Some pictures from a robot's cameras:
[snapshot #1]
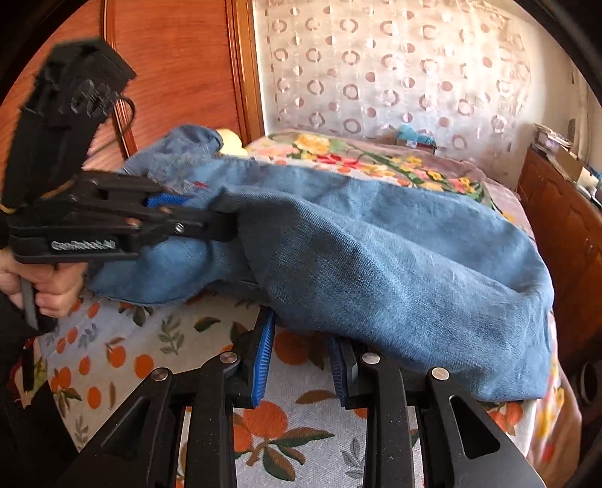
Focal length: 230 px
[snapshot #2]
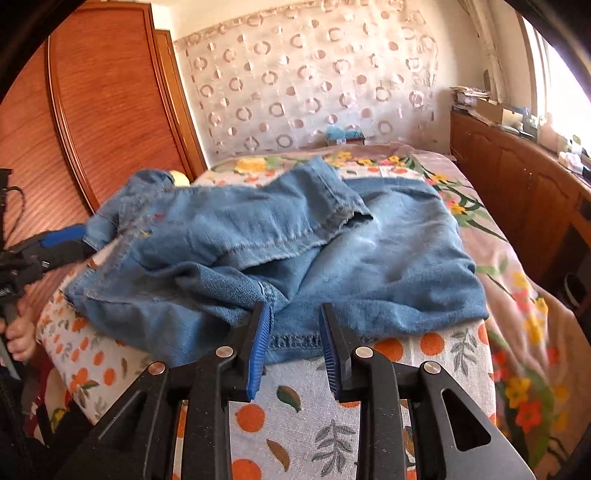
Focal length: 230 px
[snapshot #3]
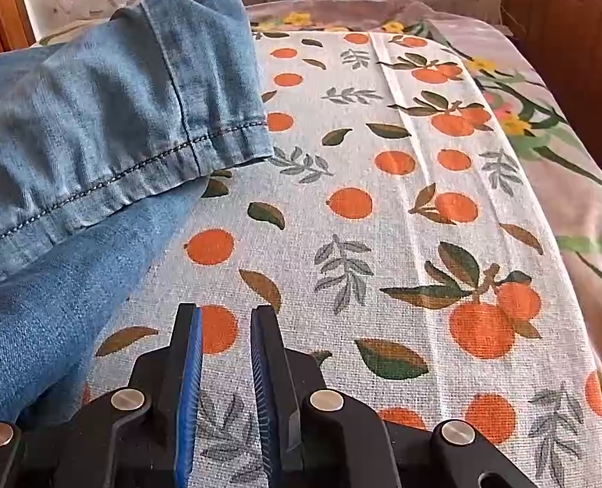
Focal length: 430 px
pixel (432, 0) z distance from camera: 5.6 feet.
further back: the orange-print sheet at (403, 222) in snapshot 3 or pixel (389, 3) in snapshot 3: Pixel (389, 3) in snapshot 3.
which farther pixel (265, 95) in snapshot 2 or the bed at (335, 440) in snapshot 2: Pixel (265, 95) in snapshot 2.
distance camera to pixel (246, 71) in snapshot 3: 0.6 feet.
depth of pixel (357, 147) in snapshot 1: 3.7 feet.
